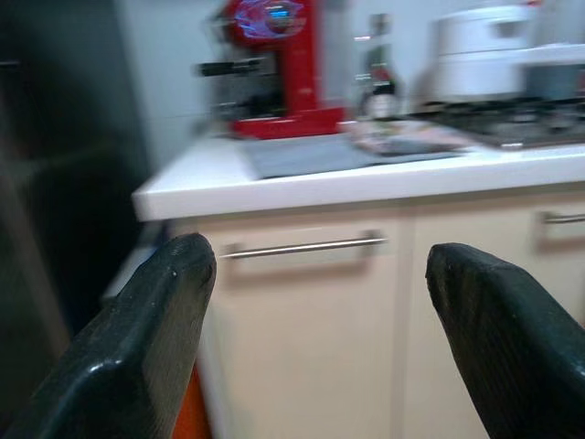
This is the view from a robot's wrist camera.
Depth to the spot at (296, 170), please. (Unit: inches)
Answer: 18.5 inches
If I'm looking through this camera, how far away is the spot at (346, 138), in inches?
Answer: 25.6 inches
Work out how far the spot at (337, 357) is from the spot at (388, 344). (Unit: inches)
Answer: 3.1 inches
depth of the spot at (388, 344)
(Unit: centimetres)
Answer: 56.4 centimetres
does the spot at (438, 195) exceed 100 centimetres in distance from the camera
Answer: no
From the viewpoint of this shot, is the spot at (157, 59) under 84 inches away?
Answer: yes
